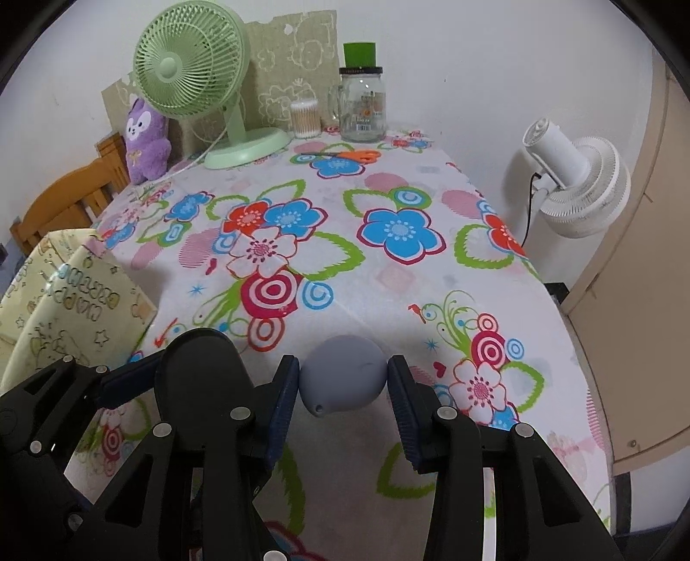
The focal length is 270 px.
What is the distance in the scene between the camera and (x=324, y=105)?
45.7 cm

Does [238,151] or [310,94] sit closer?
[238,151]

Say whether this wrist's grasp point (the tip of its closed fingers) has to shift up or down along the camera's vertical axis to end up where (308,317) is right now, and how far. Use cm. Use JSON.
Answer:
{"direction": "up", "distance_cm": 2.1}

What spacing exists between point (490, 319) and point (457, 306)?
0.091ft

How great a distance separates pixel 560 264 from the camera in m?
0.852

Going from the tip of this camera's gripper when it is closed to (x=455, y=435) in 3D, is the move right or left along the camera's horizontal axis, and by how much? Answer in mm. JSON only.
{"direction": "right", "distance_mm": 32}

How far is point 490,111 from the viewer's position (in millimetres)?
444

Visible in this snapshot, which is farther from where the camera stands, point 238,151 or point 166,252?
point 238,151

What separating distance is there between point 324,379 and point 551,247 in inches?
42.66

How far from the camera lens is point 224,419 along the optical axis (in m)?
0.072

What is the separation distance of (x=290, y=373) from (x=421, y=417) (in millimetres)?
55

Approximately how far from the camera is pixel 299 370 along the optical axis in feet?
0.397

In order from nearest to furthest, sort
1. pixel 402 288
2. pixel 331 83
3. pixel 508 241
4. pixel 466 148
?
pixel 402 288, pixel 508 241, pixel 331 83, pixel 466 148

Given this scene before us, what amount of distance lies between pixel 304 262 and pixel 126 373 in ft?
0.523

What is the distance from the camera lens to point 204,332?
13.1 centimetres

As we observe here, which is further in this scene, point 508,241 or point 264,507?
point 508,241

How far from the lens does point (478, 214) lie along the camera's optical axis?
25.5 cm

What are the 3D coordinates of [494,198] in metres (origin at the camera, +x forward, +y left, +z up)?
(0.636, -0.436, 0.278)

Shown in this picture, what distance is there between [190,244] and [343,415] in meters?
0.236

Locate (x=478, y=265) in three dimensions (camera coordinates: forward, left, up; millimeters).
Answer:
(207, -116, 26)

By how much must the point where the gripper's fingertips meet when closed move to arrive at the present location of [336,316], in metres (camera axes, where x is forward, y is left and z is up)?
(0.054, 0.005, 0.022)

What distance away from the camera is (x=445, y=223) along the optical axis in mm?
244

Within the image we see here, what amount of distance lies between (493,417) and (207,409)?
0.157 m

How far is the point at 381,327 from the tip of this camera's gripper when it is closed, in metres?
0.055

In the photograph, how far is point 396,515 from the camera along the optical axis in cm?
10.1

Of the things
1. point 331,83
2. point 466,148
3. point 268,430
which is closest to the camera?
point 268,430

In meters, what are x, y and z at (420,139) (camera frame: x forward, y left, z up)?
(0.414, -0.143, 0.287)
